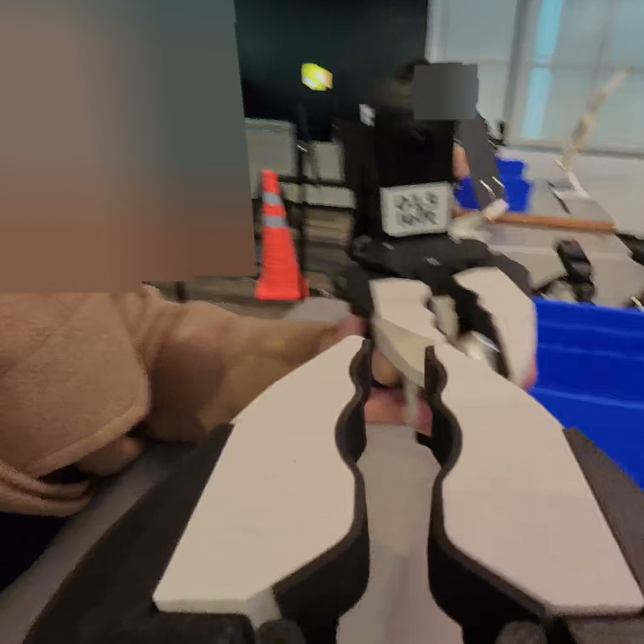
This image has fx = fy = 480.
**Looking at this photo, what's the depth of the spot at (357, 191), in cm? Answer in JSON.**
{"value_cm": 237.7}

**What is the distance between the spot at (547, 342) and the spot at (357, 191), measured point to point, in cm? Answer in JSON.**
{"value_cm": 198.1}

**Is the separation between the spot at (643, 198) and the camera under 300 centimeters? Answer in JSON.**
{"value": false}

